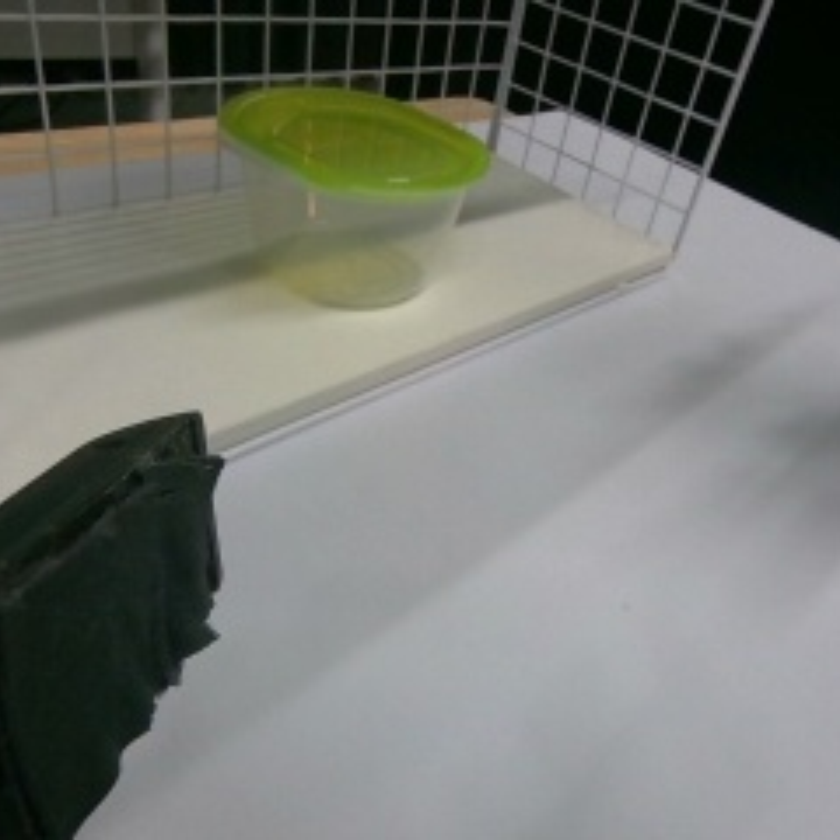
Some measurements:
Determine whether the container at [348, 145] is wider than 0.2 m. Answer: no
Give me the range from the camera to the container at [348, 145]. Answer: I'd estimate 12.7 in.
